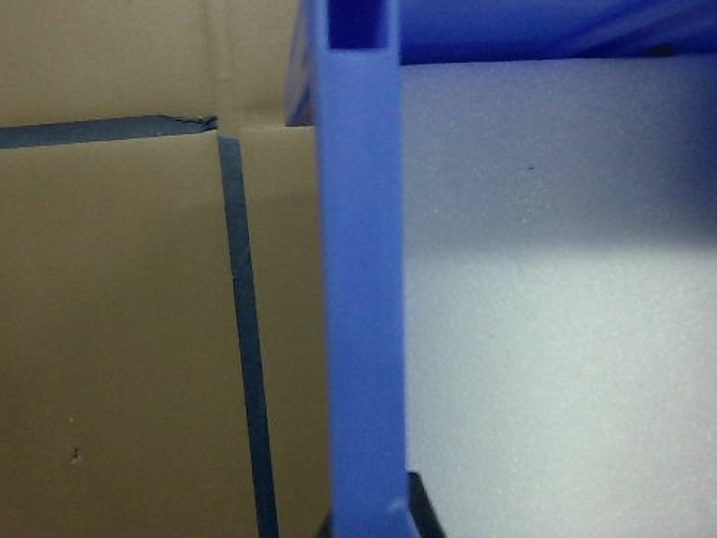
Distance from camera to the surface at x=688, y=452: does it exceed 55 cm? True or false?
false
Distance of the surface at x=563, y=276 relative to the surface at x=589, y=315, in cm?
2 cm
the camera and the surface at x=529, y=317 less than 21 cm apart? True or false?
false
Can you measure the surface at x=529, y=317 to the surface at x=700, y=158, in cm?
9 cm
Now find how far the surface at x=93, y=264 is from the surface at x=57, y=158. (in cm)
5 cm
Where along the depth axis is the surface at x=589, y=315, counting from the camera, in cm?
29 cm
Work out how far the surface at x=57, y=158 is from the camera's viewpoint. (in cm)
32 cm
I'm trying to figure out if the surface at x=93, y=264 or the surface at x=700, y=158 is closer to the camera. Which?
the surface at x=700, y=158
